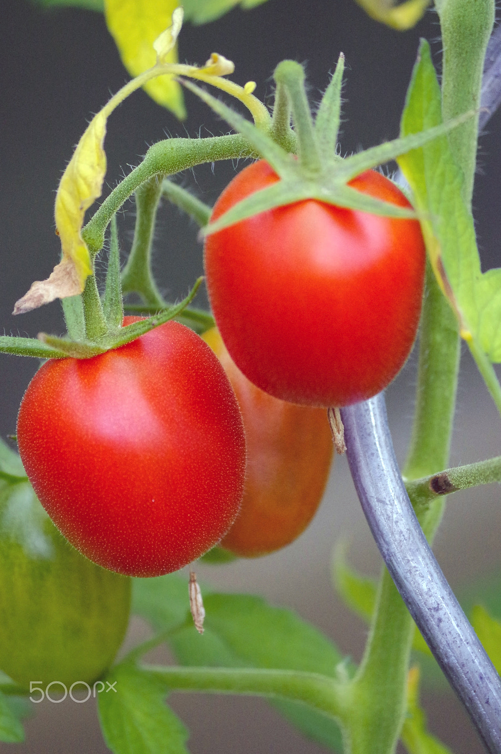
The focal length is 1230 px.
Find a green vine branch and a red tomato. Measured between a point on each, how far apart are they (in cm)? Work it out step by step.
Green vine branch: at (166, 167), depth: about 24.5 cm
Red tomato: at (137, 451), depth: about 24.7 cm
Difference in the image plane: about 5.7 cm
Depth difference = 24.7 - 24.5 = 0.2 cm
Distance = sqrt(difference in the image plane^2 + depth difference^2) = sqrt(5.7^2 + 0.2^2) = 5.7 cm
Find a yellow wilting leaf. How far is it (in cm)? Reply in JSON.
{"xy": [95, 166], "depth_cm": 23.1}
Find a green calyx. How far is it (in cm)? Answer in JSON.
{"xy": [312, 151], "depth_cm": 21.5}
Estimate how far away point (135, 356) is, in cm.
25.3
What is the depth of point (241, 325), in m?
0.225
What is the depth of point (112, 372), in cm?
25.0
